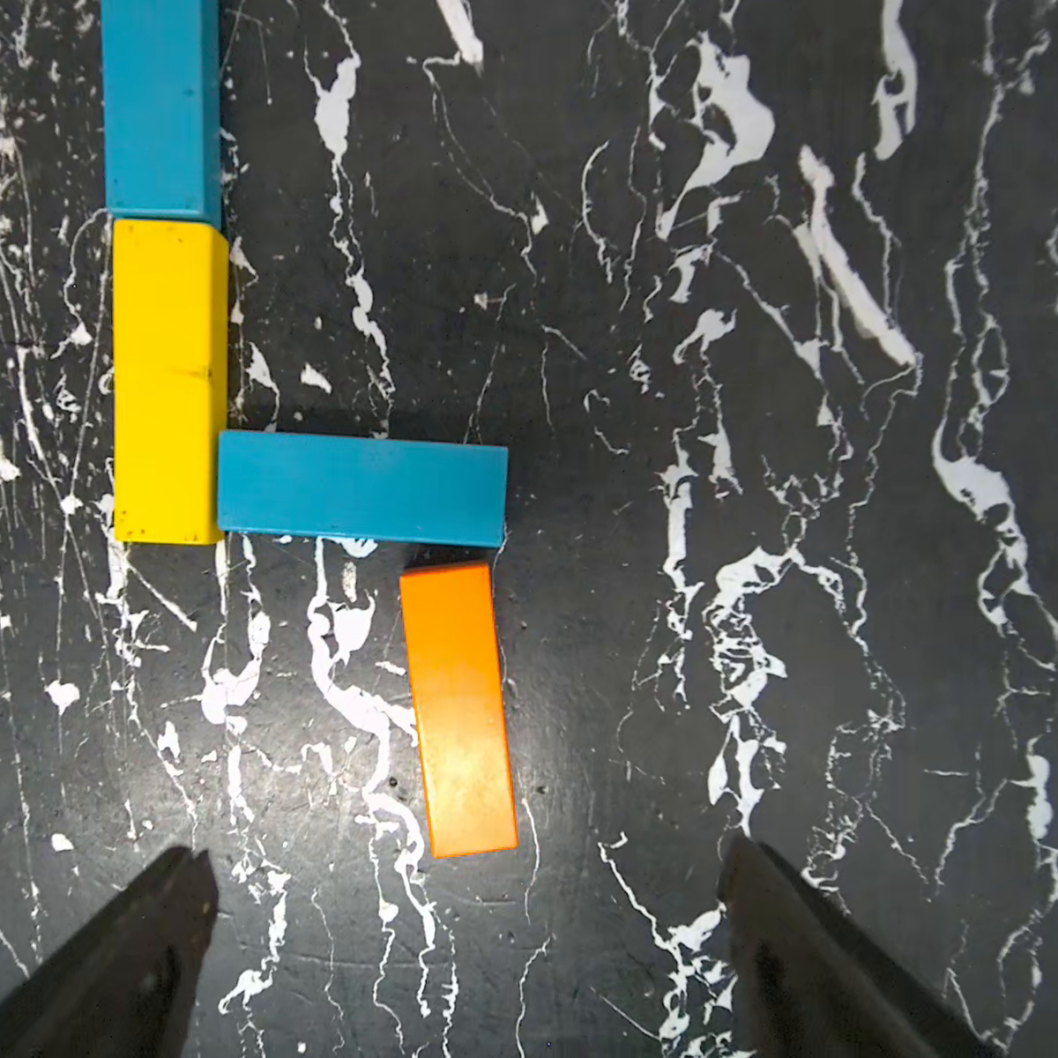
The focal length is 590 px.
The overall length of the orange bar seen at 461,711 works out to 4 inches.
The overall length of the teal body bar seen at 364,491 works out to 4 inches.
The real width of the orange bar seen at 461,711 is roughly 1 inch.
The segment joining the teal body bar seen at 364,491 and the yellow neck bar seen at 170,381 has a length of 3 inches.
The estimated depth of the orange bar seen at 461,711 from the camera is 8 inches.
